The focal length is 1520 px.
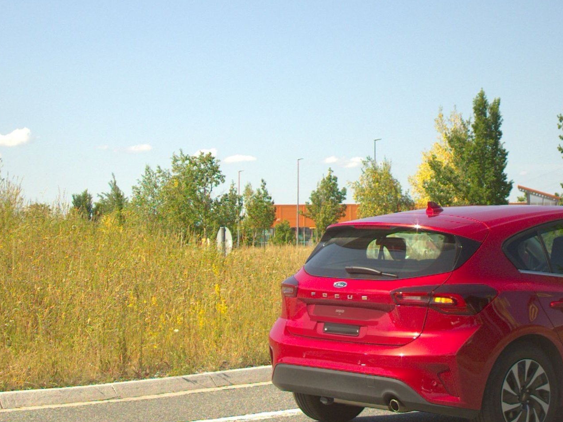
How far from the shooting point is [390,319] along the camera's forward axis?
8.58 metres

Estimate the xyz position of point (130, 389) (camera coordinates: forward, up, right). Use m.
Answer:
(11.61, -1.36, -1.16)

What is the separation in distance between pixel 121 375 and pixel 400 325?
13.7ft

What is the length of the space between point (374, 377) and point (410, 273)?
0.66 metres

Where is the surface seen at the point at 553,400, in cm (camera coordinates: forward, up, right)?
(905, -111, 161)

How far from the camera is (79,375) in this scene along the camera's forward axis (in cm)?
1203

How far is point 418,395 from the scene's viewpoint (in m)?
8.47

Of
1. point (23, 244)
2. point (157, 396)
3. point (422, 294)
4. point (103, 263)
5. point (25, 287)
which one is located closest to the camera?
point (422, 294)

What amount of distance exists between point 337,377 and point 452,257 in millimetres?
953

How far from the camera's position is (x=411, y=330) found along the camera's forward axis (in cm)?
854

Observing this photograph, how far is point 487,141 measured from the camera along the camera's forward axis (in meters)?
64.7

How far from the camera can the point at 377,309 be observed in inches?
337

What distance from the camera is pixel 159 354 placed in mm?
13024

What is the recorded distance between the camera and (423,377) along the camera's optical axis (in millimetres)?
8457

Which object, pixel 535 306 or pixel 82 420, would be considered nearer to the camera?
pixel 535 306

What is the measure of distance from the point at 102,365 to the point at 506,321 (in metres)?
4.54

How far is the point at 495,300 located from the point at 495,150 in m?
50.4

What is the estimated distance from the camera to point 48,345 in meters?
12.2

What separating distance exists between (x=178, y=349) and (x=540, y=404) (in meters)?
4.72

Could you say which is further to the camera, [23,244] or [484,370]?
[23,244]

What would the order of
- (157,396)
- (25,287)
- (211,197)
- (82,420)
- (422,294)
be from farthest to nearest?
(211,197) > (25,287) > (157,396) > (82,420) > (422,294)

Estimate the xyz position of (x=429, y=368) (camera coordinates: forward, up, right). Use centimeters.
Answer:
(845, -87, 82)

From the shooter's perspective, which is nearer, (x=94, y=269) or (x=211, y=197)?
(x=94, y=269)
